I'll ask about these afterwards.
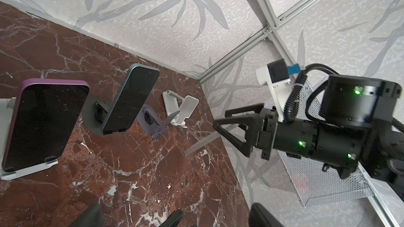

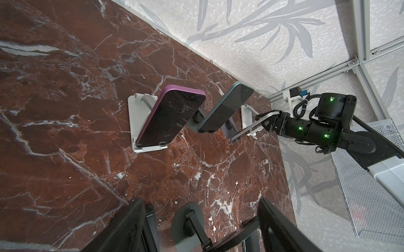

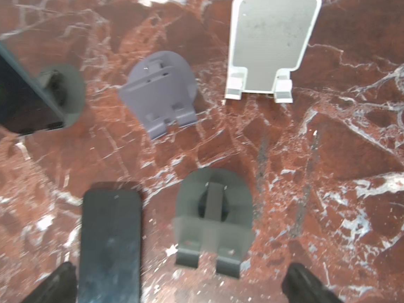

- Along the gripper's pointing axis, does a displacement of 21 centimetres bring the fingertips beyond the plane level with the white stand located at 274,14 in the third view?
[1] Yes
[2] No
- [1] Yes
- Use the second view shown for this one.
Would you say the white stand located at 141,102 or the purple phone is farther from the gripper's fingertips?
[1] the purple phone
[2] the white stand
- [2] the white stand
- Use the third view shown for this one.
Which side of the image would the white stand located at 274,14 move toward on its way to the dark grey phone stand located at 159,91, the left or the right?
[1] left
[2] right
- [1] left
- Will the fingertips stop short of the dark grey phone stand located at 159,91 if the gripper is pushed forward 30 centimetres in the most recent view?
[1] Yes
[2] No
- [2] No
